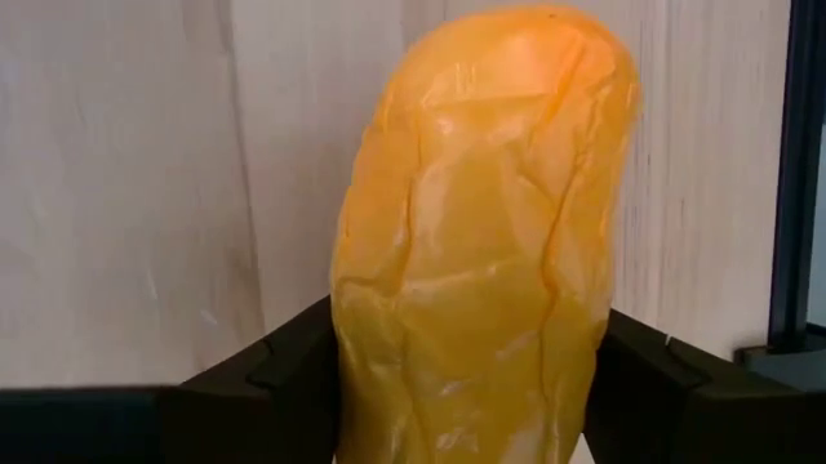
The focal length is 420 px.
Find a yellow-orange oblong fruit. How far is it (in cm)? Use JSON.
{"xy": [485, 244], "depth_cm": 6.8}
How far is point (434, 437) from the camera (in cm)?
7.1
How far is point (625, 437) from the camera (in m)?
0.073
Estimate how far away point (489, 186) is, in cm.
6.7
